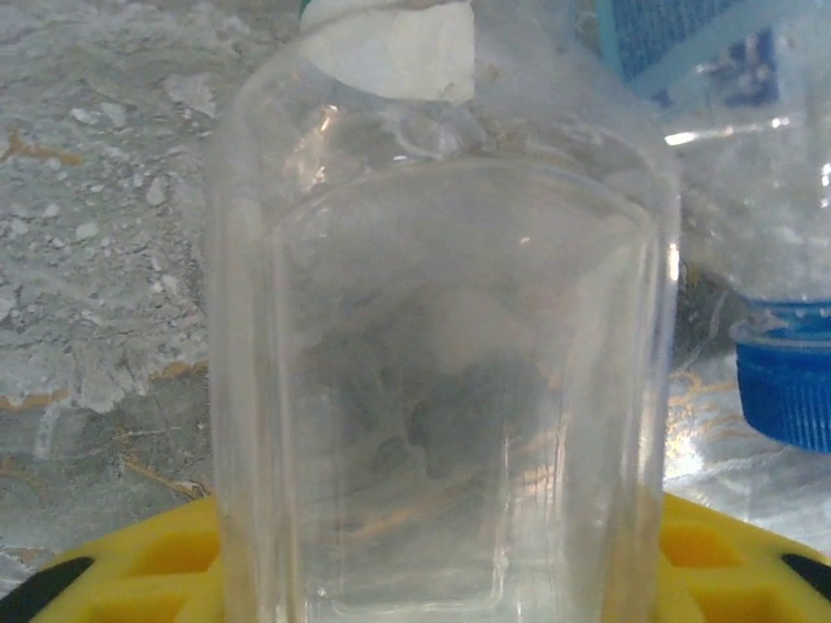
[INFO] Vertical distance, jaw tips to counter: 1.9 cm
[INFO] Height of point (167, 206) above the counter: 0.0 cm
